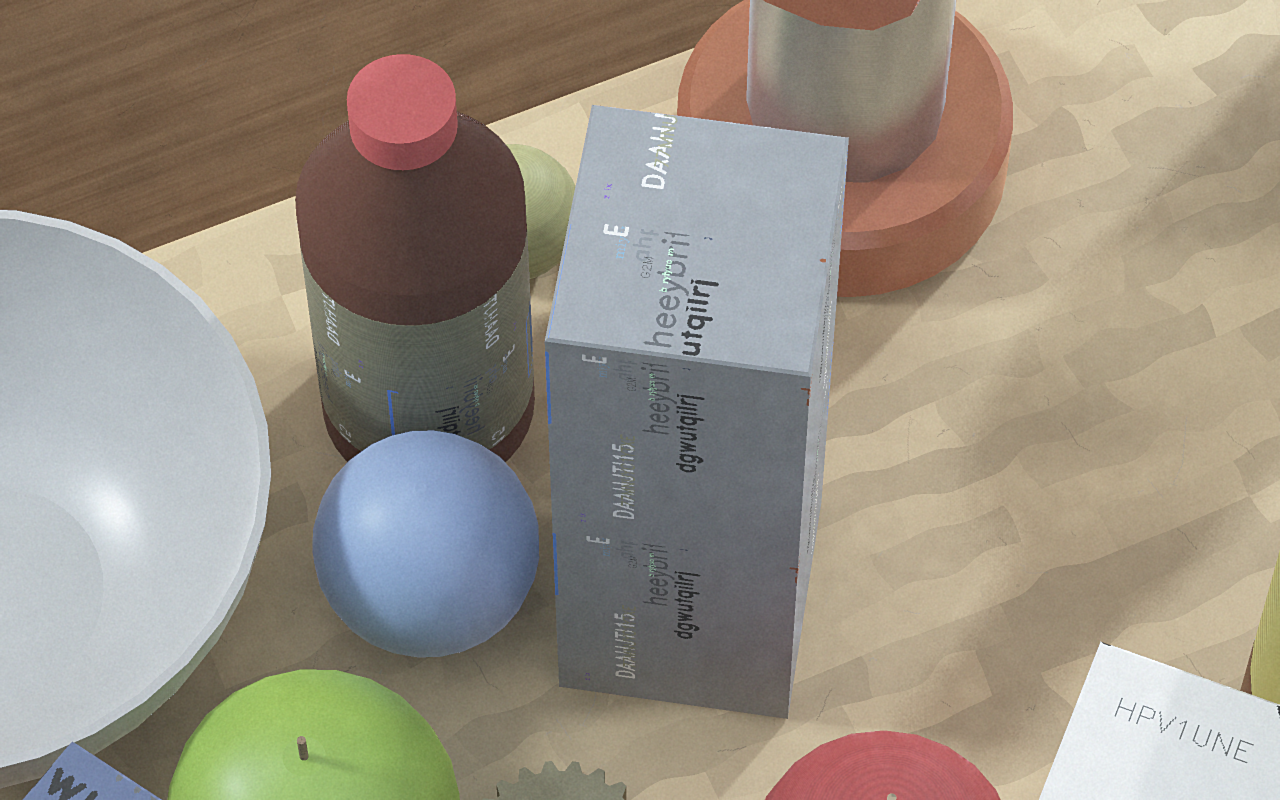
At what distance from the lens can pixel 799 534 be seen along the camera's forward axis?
1096 millimetres

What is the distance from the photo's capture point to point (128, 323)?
1.21m

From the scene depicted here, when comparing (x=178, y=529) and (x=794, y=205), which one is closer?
(x=794, y=205)

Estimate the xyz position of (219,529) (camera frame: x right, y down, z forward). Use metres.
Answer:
(-0.124, 0.038, 1.189)

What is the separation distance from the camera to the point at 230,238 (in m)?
1.28

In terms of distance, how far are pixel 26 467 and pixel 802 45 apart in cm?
26.9

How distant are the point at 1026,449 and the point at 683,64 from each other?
0.588ft

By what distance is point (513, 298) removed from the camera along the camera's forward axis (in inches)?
46.05

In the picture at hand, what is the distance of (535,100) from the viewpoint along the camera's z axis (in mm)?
1917

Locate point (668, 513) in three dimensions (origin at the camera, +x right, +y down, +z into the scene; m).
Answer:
(0.008, 0.031, 1.097)

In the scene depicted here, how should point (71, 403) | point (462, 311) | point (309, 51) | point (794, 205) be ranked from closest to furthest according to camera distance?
point (794, 205) < point (462, 311) < point (71, 403) < point (309, 51)

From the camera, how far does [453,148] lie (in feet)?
3.69

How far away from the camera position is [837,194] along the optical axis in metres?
1.05

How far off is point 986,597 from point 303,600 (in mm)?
206

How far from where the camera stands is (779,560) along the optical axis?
1110 mm

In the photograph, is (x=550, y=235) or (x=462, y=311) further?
(x=550, y=235)

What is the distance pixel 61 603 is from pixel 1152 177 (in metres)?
0.37
